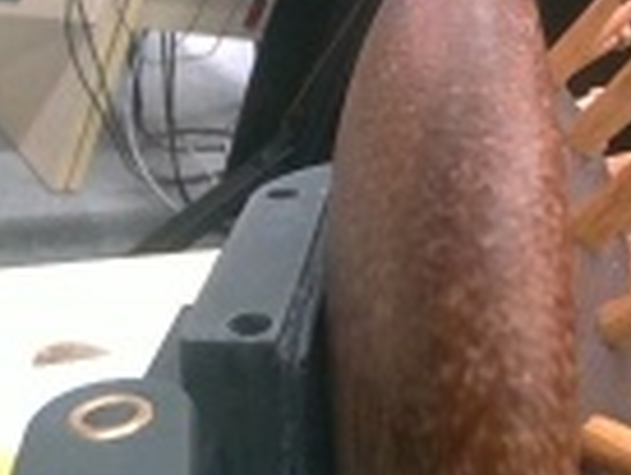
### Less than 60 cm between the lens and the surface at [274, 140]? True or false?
false

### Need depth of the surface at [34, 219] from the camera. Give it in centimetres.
170.1 cm or so.

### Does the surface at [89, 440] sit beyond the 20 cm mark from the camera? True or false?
false

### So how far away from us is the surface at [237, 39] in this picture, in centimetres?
That's 199.4 cm.

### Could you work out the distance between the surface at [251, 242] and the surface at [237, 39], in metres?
About 1.927 m.

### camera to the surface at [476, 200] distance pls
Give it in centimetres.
8.0 cm or so.

